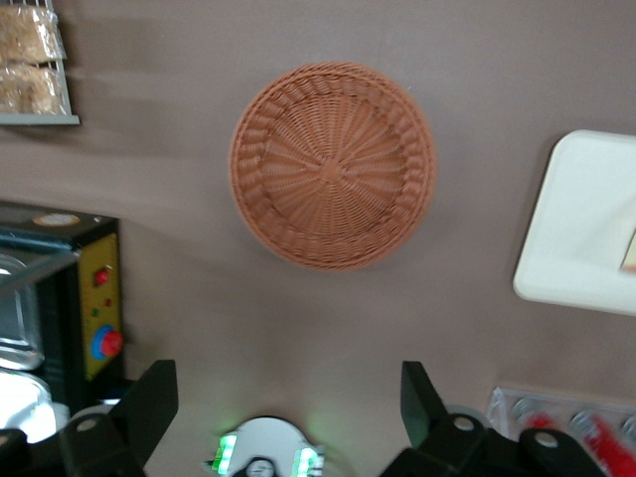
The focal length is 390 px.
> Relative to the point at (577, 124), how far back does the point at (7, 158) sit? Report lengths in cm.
about 8.8 centimetres
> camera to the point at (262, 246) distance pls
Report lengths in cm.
about 65.0 centimetres
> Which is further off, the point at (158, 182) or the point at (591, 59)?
the point at (158, 182)
